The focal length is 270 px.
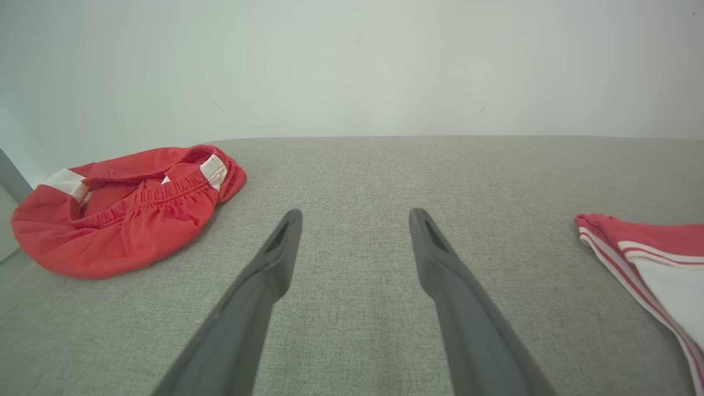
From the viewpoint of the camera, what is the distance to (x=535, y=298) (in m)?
0.186

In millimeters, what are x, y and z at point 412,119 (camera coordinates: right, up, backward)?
(137, 208, -607)

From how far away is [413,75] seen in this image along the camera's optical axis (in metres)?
0.556

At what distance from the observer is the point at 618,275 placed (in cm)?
19.4

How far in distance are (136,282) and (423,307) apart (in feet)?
0.743

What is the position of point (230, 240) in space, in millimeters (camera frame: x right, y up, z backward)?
(-110, -28, -240)

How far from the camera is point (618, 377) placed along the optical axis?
14.8cm

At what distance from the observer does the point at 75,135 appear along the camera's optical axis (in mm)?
637

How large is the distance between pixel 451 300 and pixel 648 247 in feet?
0.718

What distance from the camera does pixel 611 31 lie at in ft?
1.593

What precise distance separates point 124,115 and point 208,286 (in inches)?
25.80

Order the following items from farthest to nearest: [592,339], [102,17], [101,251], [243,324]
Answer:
[102,17]
[101,251]
[592,339]
[243,324]

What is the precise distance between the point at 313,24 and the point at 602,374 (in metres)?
0.627

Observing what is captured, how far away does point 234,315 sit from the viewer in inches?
2.51

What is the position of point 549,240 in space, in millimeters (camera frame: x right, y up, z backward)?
(170, -26, -226)

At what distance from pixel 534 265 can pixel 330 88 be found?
0.517m

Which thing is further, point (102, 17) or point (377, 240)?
point (102, 17)

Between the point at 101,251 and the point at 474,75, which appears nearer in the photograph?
the point at 101,251

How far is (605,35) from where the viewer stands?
491 millimetres

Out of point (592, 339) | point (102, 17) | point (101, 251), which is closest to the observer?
point (592, 339)

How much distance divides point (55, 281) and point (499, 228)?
0.395 metres

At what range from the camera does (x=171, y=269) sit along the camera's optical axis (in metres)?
0.218
